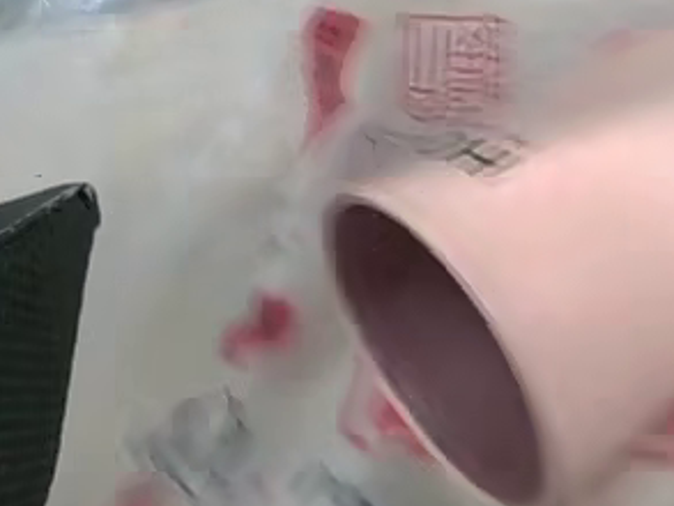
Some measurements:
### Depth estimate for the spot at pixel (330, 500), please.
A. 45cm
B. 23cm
B. 23cm

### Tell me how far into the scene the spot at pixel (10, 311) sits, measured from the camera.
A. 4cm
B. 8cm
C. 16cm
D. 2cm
B. 8cm

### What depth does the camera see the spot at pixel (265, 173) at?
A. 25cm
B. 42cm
A. 25cm

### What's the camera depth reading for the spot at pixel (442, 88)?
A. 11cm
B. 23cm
B. 23cm

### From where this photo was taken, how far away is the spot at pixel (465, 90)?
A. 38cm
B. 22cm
B. 22cm

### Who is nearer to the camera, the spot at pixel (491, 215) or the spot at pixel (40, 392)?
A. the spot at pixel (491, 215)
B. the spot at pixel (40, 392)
B. the spot at pixel (40, 392)

